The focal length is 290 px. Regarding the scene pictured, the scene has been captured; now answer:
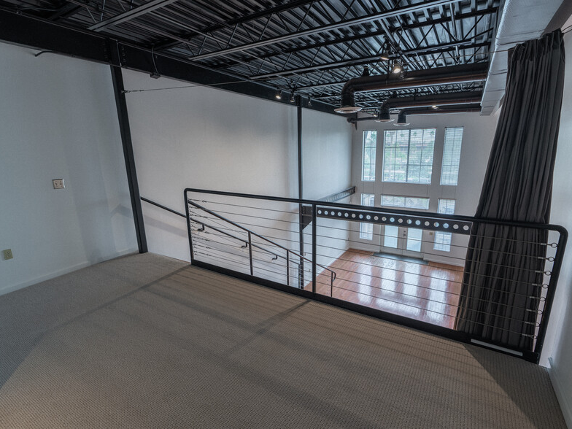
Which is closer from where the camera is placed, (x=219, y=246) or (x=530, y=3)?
(x=530, y=3)

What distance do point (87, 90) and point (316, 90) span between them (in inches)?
208

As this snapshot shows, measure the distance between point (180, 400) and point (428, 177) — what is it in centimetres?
1035

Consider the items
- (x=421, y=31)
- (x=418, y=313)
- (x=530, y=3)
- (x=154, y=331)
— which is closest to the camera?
(x=530, y=3)

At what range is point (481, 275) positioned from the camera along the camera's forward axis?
1918mm

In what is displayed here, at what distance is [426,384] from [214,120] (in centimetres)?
490

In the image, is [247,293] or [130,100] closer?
[247,293]

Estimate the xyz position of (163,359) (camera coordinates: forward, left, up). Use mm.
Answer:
(1963, 817, -969)

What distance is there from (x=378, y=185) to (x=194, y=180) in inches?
312

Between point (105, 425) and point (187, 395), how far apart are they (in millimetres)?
392

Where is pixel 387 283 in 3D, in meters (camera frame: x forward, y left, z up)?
(8.66, -3.12, -2.10)

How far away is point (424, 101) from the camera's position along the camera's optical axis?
6599mm

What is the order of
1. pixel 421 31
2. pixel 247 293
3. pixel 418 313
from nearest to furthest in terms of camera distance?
pixel 247 293 → pixel 421 31 → pixel 418 313

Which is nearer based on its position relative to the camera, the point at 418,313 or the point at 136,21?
the point at 136,21

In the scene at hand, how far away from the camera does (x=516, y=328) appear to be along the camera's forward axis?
1.83 metres

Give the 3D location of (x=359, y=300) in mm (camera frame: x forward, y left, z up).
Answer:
(7927, -2054, -2405)

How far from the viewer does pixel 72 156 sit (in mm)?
3392

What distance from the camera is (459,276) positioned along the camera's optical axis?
8.72 m

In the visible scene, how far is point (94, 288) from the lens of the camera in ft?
9.92

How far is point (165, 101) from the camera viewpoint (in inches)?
172

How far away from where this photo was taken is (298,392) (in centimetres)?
166

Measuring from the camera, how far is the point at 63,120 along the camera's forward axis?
10.7 feet

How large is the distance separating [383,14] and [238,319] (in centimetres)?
312
